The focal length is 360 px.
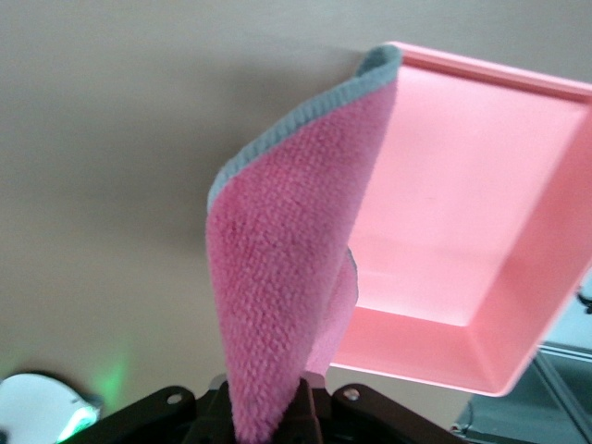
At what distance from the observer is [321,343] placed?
0.736 ft

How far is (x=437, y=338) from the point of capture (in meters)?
0.46

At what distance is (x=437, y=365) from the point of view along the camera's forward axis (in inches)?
16.57

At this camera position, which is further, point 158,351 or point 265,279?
point 158,351

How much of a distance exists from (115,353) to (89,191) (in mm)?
272

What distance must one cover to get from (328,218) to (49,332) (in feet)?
1.93

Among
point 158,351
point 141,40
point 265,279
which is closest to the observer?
point 265,279

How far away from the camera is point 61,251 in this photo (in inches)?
18.60

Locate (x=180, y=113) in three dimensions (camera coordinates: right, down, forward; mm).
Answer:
(-125, -118, 381)

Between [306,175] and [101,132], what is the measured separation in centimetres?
35.4

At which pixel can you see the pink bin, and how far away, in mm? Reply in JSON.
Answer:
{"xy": [462, 185], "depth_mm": 390}

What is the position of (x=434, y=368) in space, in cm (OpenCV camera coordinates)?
(15.9, 17.0, 41.6)

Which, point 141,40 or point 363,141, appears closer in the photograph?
point 363,141

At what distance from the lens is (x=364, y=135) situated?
142mm

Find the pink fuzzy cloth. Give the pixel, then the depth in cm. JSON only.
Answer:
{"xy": [288, 251], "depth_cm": 13.0}

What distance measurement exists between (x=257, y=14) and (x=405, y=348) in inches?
15.70

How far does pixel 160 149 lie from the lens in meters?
0.40

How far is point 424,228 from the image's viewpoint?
416 mm

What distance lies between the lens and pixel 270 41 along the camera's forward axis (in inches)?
13.53
